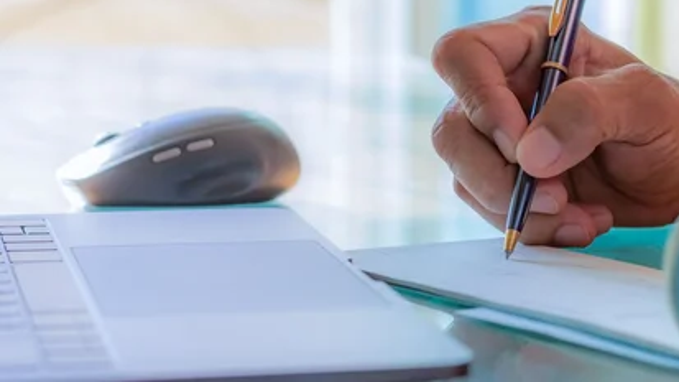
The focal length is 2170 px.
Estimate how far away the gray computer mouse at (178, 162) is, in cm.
96.6
